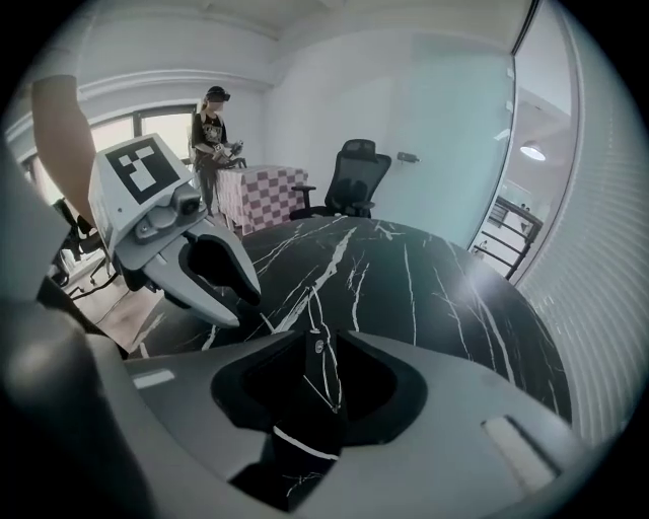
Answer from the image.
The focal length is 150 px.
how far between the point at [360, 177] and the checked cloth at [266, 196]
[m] around 0.853 metres
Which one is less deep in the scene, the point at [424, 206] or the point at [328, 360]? the point at [328, 360]
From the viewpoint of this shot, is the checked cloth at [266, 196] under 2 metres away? yes
